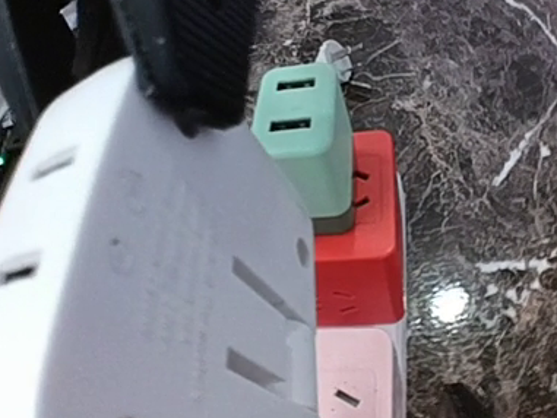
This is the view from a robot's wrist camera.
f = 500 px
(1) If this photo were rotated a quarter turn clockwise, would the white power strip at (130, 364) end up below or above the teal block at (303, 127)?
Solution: above
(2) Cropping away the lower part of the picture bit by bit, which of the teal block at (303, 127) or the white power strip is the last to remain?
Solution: the teal block
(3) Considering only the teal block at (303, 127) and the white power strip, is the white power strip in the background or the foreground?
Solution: the foreground
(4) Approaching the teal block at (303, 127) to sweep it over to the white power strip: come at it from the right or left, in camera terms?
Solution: right
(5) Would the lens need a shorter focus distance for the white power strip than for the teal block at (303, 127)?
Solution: yes
